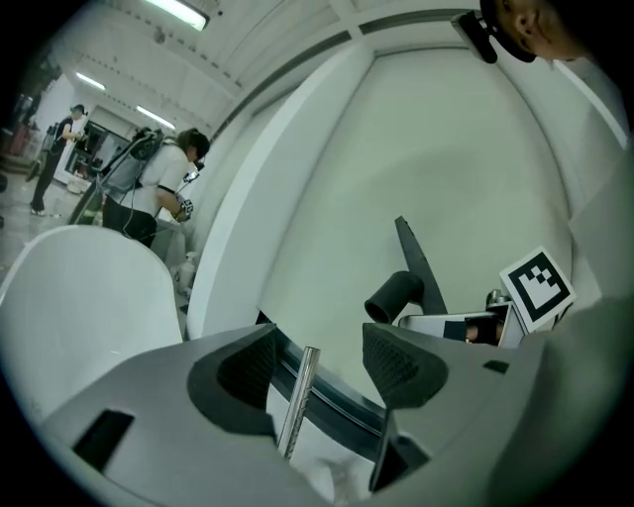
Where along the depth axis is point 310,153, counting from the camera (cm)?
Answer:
Roughly 49.2 centimeters from the viewpoint.
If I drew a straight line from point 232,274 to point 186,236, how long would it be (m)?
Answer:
Approximately 1.675 meters.
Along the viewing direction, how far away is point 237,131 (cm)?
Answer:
158.6 centimeters.
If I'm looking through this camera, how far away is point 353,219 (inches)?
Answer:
Estimated at 14.3 inches.
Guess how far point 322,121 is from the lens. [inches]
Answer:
Depth: 19.0 inches.
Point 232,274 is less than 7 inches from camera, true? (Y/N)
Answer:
N
